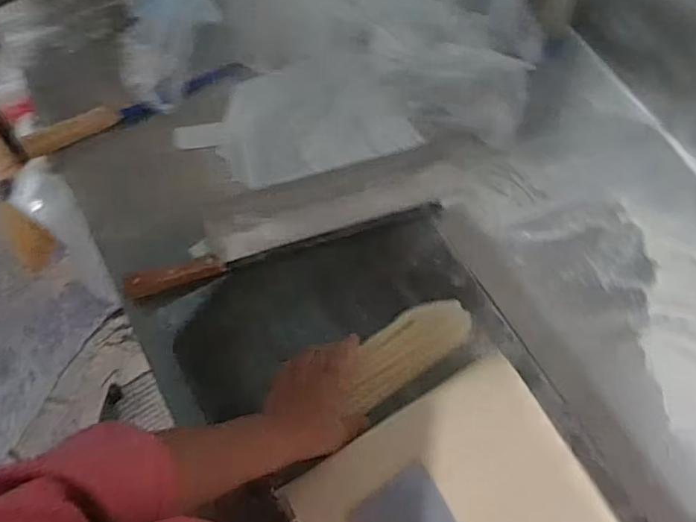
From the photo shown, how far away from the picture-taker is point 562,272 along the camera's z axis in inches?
29.38

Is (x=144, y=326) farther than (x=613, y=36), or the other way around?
(x=613, y=36)

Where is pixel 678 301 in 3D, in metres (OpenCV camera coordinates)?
(0.450, 0.055, 0.736)

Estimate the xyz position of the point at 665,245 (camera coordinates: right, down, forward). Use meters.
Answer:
(0.452, -0.022, 0.765)

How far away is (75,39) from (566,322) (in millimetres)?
848

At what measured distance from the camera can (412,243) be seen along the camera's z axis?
2.342 ft

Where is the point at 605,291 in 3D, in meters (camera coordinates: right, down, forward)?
(0.349, 0.041, 0.736)

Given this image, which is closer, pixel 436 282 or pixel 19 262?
pixel 436 282

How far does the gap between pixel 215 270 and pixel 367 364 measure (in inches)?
8.71

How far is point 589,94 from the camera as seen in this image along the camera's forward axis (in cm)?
82.3

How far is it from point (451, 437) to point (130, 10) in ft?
2.298

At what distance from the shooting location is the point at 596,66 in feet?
2.769

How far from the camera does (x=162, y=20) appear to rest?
2.419 feet

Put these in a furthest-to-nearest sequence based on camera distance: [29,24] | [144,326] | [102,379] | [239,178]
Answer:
[102,379] > [29,24] > [239,178] > [144,326]

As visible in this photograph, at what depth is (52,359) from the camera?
149.9cm

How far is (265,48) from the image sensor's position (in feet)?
2.646

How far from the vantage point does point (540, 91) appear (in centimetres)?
80.2

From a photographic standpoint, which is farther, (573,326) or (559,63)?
(559,63)

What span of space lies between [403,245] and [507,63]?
0.289 m

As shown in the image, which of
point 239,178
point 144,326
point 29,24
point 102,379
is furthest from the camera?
point 102,379

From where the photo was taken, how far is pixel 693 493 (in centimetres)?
64.6

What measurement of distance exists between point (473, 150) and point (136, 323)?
0.488 metres

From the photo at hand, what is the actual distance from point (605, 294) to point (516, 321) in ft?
0.425
